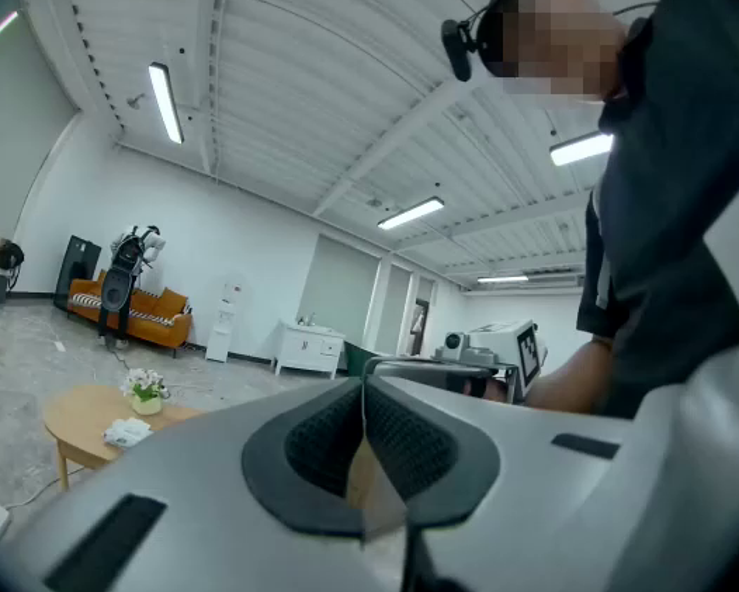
How far is point column 370, row 86 from me, looking through this camera? Tell me briefly. Maybe 1.27 m.
From where the camera sits, does point column 489, row 141 lie nearer than point column 330, row 325? yes
Let me know the depth of point column 415, row 128. Answer in a sentence. The camera is 1.44 m from point column 415, row 128.
Estimate the distance between the camera and point column 479, row 311. Tell me briefly. 5.24 m, roughly.
